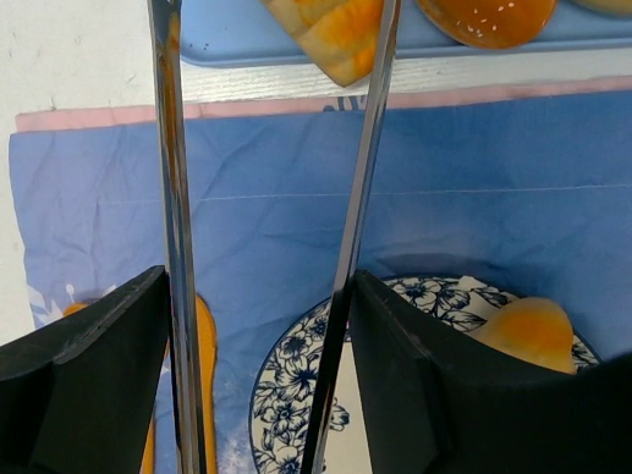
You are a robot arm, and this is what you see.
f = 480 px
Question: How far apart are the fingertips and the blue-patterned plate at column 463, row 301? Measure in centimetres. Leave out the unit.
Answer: 16

